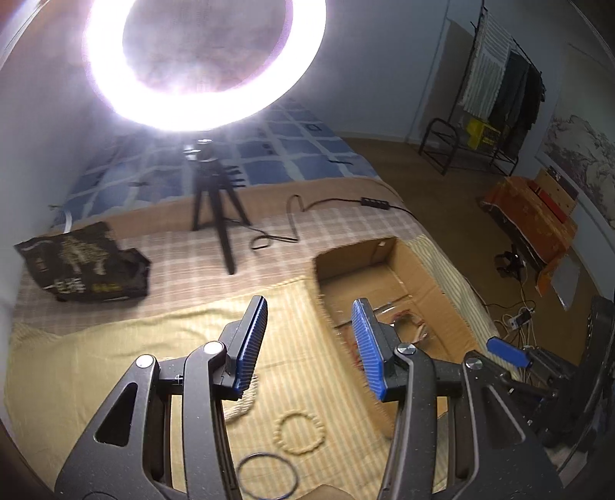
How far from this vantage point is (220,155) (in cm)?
64.7

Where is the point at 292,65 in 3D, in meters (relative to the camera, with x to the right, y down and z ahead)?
(-0.018, -0.201, 0.216)

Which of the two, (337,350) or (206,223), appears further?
(206,223)

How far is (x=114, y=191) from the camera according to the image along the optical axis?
47.0 centimetres

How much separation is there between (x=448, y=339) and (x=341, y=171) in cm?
51.6

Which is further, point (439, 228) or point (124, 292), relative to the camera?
point (439, 228)

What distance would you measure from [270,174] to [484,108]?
198.1 cm

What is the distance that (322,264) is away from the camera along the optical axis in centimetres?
33.7

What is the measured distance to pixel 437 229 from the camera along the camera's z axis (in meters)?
1.089

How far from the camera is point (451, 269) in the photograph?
1.348ft

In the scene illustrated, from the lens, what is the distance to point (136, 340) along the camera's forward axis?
24.5cm

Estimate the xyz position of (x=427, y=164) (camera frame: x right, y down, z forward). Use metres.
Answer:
(0.960, -0.630, 1.661)

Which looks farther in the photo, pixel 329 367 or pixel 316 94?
pixel 316 94

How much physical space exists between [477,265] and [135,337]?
4.165 ft

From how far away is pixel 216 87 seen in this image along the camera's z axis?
0.680 feet

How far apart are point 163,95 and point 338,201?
41.2 centimetres

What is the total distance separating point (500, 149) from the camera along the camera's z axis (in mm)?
1674
